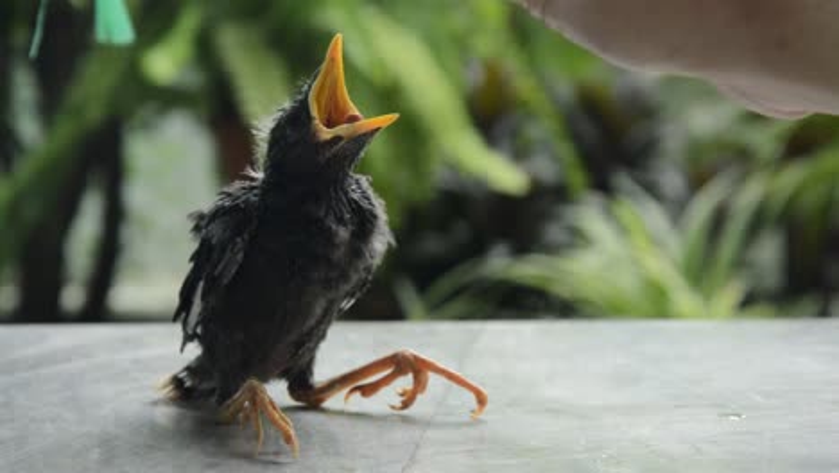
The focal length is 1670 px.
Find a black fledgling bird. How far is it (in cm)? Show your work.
Position in the image: (293, 266)
Edge pixels: (257, 448), (339, 36)
Span in pixels = sqrt((339 - 257)^2 + (448 - 36)^2) = 420 px
Actual span: about 11.0 cm
Distance from the camera = focal length * actual span / span in pixels = 1670 * 11.0 / 420 = 43.7 cm
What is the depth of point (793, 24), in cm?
35.6
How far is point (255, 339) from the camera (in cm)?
43.3
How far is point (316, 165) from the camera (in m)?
0.435
